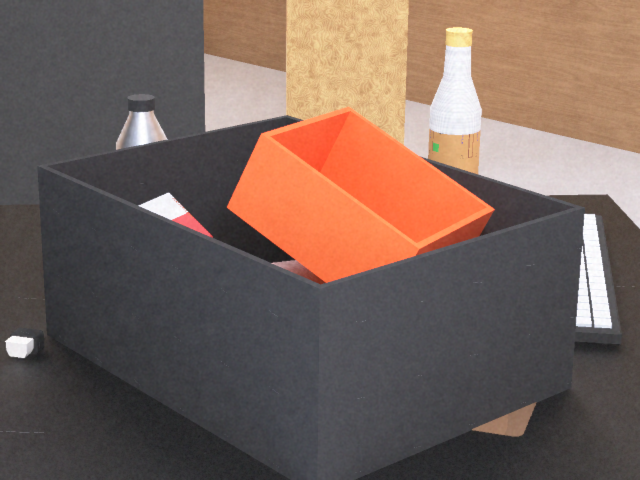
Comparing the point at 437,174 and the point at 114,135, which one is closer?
the point at 437,174

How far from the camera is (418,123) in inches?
177.25

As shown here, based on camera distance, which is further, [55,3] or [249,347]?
[55,3]

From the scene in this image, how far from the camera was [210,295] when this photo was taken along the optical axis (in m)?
1.145

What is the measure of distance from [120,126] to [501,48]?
2.148 m

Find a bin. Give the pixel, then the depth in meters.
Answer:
(334, 215), 1.140 meters

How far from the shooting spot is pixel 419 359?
112.9 cm

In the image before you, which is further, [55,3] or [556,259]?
[55,3]

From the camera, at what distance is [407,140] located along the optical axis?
4.312 metres

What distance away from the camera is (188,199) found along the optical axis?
1439 millimetres

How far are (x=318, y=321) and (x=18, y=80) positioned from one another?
1.610 m

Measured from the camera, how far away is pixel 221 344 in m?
1.148

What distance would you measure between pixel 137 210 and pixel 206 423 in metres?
0.188

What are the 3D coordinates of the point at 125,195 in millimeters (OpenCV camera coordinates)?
(-189, -43, 1386)

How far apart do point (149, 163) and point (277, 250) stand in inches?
8.11

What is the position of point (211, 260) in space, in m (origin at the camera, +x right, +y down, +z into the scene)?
(-0.086, 0.016, 1.134)

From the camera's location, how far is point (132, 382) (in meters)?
1.270

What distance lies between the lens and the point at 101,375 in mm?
1291
